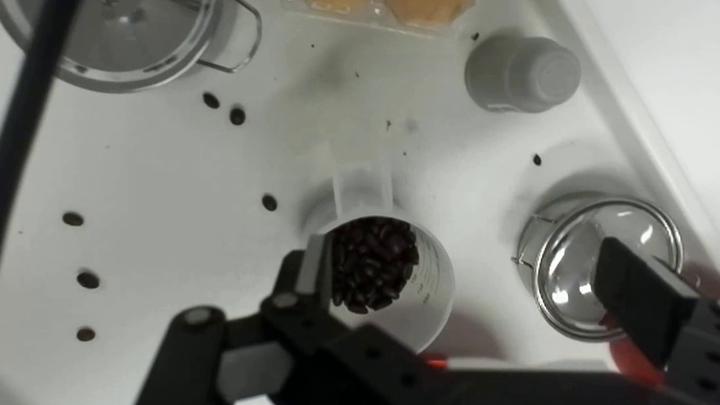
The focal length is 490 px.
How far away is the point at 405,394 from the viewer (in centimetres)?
8.3

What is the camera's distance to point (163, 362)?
96 millimetres

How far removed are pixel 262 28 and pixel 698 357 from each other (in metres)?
0.260

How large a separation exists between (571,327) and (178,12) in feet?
0.956

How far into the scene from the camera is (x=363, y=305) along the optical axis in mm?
289

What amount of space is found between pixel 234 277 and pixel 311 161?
0.304ft

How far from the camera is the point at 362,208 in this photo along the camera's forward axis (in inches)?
9.26

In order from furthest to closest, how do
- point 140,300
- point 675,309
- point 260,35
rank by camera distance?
1. point 140,300
2. point 260,35
3. point 675,309

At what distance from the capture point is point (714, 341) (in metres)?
0.095

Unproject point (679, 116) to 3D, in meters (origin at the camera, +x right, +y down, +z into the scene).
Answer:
(0.218, -0.059, 0.327)

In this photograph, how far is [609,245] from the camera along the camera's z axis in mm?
152

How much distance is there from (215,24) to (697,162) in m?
0.328

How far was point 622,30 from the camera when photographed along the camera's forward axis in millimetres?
309

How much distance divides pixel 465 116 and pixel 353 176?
0.082 meters

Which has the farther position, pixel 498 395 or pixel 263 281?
pixel 263 281

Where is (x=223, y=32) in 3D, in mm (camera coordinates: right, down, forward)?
(-78, -97, 280)

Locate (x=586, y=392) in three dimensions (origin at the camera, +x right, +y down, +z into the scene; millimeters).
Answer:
(42, 36, 91)

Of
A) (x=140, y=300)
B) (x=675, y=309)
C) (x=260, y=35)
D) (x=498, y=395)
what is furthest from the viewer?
(x=140, y=300)

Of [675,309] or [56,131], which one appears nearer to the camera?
[675,309]

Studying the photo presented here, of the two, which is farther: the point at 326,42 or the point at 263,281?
the point at 263,281

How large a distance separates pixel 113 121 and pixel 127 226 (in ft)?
0.210

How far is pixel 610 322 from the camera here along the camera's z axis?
31.7cm

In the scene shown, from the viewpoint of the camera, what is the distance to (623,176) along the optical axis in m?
0.331
